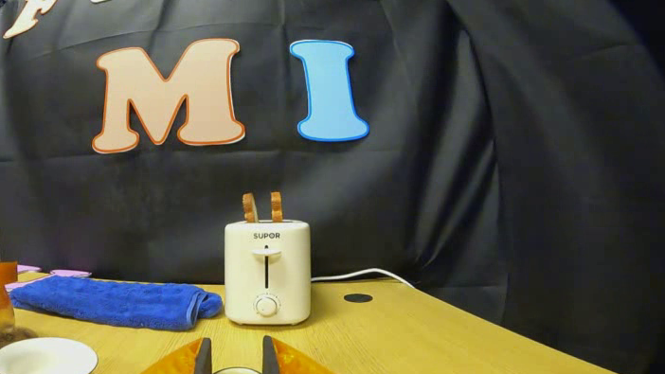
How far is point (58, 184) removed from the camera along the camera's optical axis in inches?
21.86

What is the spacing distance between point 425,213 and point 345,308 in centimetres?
30.9

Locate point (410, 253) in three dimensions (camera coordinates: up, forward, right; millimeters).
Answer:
(-167, 683, 188)

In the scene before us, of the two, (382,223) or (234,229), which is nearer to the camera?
(234,229)

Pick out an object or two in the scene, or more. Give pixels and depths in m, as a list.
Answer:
- toaster [266, 271]: 0.397 m
- teacup [46, 368]: 0.106 m
- towel [116, 303]: 0.357 m
- tabletop [440, 365]: 0.266 m

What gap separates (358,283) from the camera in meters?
0.675

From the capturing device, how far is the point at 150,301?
0.380m

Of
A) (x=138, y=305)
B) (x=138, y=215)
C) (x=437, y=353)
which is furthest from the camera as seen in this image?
(x=138, y=215)

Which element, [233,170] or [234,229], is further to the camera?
[233,170]

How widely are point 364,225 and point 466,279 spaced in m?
0.293

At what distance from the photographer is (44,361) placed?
0.368ft

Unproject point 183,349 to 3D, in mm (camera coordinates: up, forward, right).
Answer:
(-87, 110, -64)

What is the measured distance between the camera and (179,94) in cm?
65.0

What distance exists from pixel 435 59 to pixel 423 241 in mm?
519

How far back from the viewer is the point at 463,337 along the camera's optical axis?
33.7cm

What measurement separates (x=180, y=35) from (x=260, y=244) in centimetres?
69.5

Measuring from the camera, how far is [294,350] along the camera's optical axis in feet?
0.400

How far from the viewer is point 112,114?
23.80 inches
